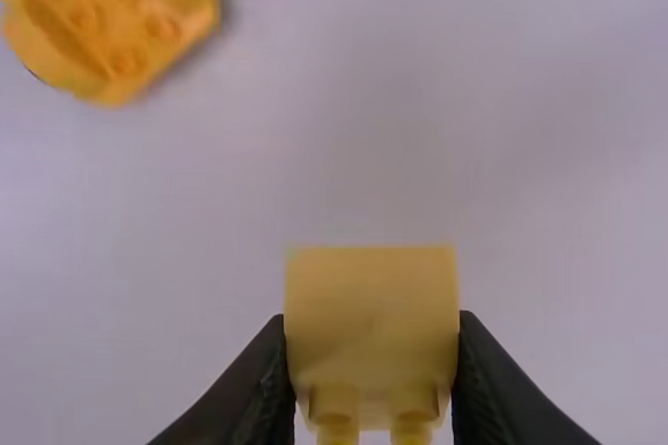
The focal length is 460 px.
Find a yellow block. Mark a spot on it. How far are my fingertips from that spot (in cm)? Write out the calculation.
Where the fingertips would meet: pixel (375, 338), depth ≈ 9.5 cm
Yellow block: pixel (372, 312), depth ≈ 8.0 cm
Forward = object depth - fingertip depth = 8.0 - 9.5 = -1.5 cm
Right of the fingertips ≈ -0.1 cm
Down from the fingertips ≈ -1.0 cm
Distance = sqrt(forward^2 + right^2 + down^2) = sqrt((-1.5)^2 + (-0.1)^2 + (-1.0)^2) = 1.8 cm
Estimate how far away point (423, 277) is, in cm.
8.2
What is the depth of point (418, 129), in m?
0.169
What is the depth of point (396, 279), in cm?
8.2
